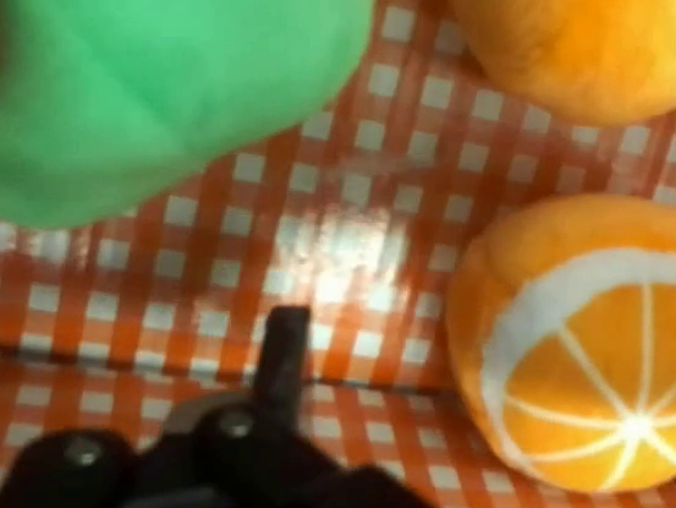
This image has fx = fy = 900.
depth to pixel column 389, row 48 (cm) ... 16.8
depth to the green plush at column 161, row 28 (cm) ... 9.7
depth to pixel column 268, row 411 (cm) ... 12.1
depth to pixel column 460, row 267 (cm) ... 17.3
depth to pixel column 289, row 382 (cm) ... 13.0
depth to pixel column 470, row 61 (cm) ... 17.2
